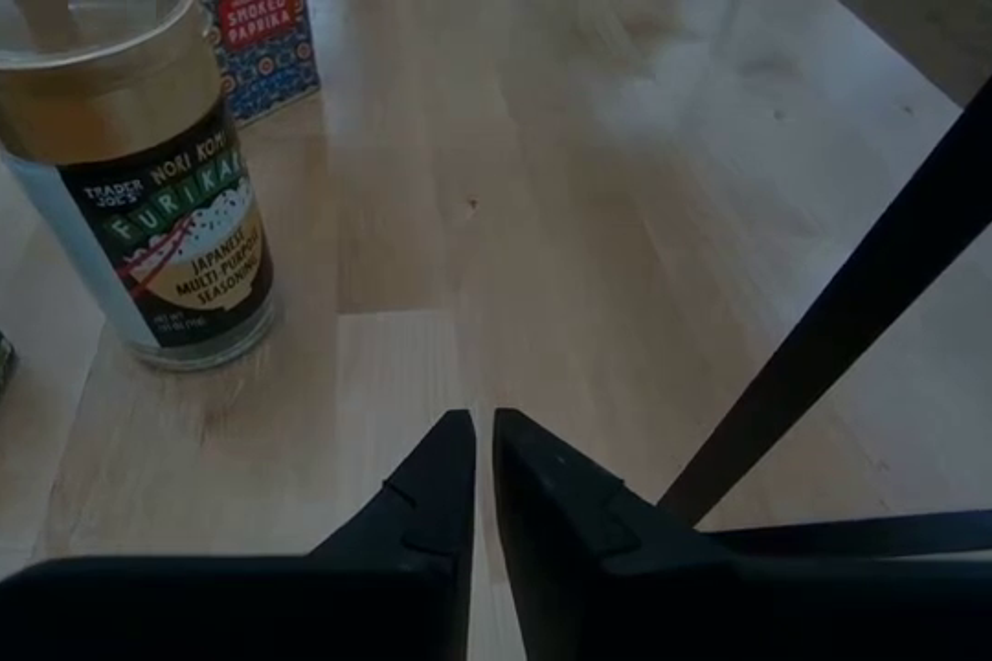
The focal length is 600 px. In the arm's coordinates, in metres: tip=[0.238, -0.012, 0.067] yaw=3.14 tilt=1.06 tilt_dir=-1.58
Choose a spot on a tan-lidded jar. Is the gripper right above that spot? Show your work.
Tan-lidded jar: pixel (83, 76)
Going straight down, the gripper lands at: (456, 579)
Gap right in the image ≈ -0.086 m
Gap up in the image ≈ 0.070 m
Image right, in the arm's axes = (cos(yaw), sin(yaw)) = (cos(3.14), sin(3.14)) = (-1.000, 0.002)
Image up, in the arm's axes = (-sin(yaw), cos(yaw)) = (-0.002, -1.000)
Move = gap right × image right + gap up × image up = -0.086 × (-1.000, 0.002) + 0.070 × (-0.002, -1.000) = (0.086, -0.070) m
Goal = tip + move = (0.238, -0.012) + (0.086, -0.070) = (0.324, -0.082) m
Length of the move = √(0.086² + (-0.070)²) = 0.111 m
Lined up (within 0.02 m)? 0.111 ≥ 0.02, so no
